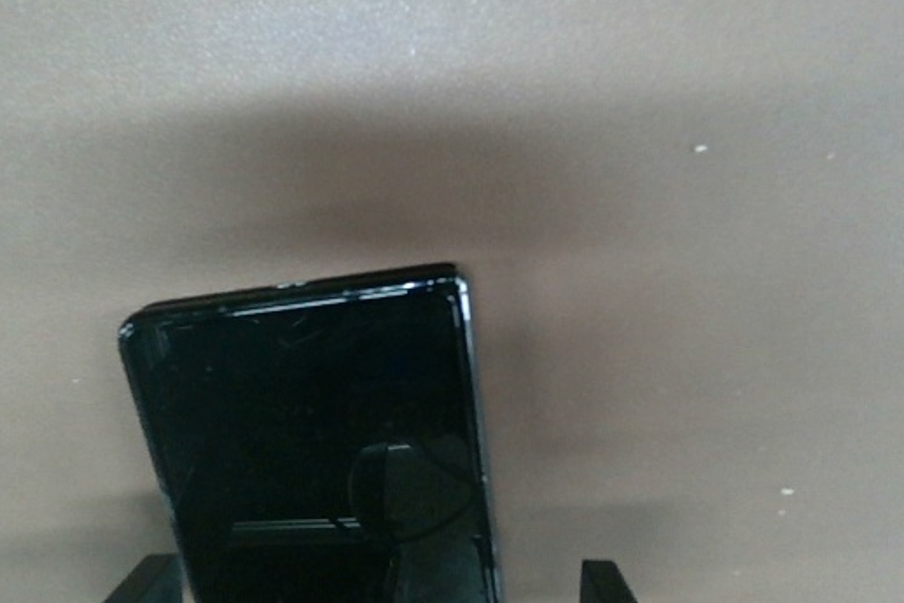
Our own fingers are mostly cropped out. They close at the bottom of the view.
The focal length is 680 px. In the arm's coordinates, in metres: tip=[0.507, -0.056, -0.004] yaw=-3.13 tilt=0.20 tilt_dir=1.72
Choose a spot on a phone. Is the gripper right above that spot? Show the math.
Phone: at (324, 504)
Where the gripper would land: (388, 575)
Offset right in the picture ~ -0.014 m
Offset up in the picture ~ 0.025 m
Picture right, in the arm's axes = (cos(yaw), sin(yaw)) = (cos(-3.13), sin(-3.13)) = (-1.000, -0.012)
Picture up, in the arm's axes = (-sin(yaw), cos(yaw)) = (0.012, -1.000)
Move = offset right * picture right + offset up * picture up = -0.014 * (-1.000, -0.012) + 0.025 * (0.012, -1.000) = (0.014, -0.025) m
New position = tip + move = (0.507, -0.056) + (0.014, -0.025) = (0.521, -0.081) m
Distance to move = sqrt(0.014**2 + (-0.025)**2) = 0.029 m
Lined up (within 0.02 m)? 0.029 >= 0.02, so no
